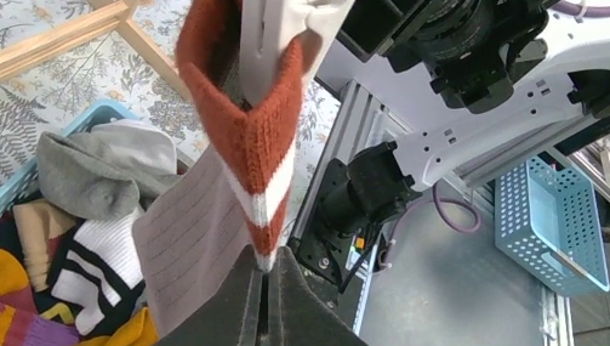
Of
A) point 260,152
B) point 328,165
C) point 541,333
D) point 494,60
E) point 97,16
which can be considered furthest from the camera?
point 541,333

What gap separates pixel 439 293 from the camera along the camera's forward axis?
80.1 cm

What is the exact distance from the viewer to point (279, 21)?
93 mm

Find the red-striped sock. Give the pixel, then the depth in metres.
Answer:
(249, 131), 0.090 metres

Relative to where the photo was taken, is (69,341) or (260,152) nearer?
(260,152)

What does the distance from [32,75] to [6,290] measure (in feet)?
0.893

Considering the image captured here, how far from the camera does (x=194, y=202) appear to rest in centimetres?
17.4

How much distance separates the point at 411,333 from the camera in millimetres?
722

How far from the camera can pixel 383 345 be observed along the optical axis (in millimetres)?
678

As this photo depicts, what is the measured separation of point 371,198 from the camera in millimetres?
636

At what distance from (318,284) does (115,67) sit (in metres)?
0.368

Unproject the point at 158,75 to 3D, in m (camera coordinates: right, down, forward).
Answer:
(-0.192, -0.126, 0.670)

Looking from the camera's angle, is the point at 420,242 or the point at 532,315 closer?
the point at 420,242

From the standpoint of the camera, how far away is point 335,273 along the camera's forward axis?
2.197ft

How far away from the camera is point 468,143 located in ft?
1.925

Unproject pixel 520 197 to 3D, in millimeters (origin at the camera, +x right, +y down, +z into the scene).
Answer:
(393, 45, 977)

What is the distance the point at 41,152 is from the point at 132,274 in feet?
0.395

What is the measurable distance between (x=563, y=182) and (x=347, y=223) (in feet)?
2.262
